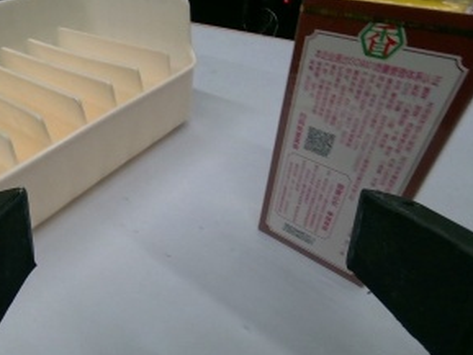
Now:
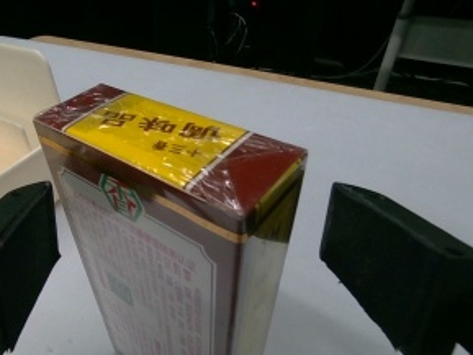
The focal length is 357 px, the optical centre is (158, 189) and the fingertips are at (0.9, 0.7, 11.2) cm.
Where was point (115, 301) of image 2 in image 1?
[302, 160]
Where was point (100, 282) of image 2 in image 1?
[292, 143]
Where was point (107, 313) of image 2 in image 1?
[278, 180]
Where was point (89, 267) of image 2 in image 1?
[285, 131]
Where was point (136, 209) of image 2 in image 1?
[395, 45]
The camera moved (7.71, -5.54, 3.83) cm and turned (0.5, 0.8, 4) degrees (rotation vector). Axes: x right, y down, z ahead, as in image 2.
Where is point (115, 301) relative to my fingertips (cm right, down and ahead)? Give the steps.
In image 1: (302, 160)
Lens distortion: small
With the camera's turn undone = (302, 160) rotated by (-0.5, -0.8, -4) degrees = (294, 154)
Disparity in x = 294 - 115 = 179 px
Pixels from centre = 294 - 158 = 136 px
Depth = (focal length · move right - pixels from centre · move ahead) / disparity = (357 · 7.71 - 136 · 3.83) / 179 = (2752.47 - 520.88) / 179 = 2231.59 / 179 = 12.5 cm
Right of the camera = (x - centre x) · depth / focal length = (115 - 158) · 12.5 / 357 = -1.5 cm
Down from the camera = (y - centre y) · depth / focal length = (301 - 189) · 12.5 / 357 = 3.9 cm
Offset = (right, down, depth) - fingertips = (-1.5, 3.9, 12.5) - (0.9, 0.7, 11.2) = (-2.4, 3.2, 1.3) cm
Between the fingers? no
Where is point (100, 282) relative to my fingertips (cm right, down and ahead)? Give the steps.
In image 1: (292, 143)
Lens distortion: small
With the camera's turn undone = (292, 143) rotated by (-0.5, -0.8, -4) degrees = (283, 137)
Disparity in x = 283 - 100 = 183 px
Pixels from centre = 283 - 158 = 125 px
Depth = (focal length · move right - pixels from centre · move ahead) / disparity = (357 · 7.71 - 125 · 3.83) / 183 = (2752.47 - 478.75) / 183 = 2273.72 / 183 = 12.4 cm
Right of the camera = (x - centre x) · depth / focal length = (100 - 158) · 12.4 / 357 = -2.0 cm
Down from the camera = (y - centre y) · depth / focal length = (282 - 189) · 12.4 / 357 = 3.2 cm
Offset = (right, down, depth) - fingertips = (-2.0, 3.2, 12.4) - (0.9, 0.7, 11.2) = (-2.9, 2.5, 1.2) cm
Between the fingers? no
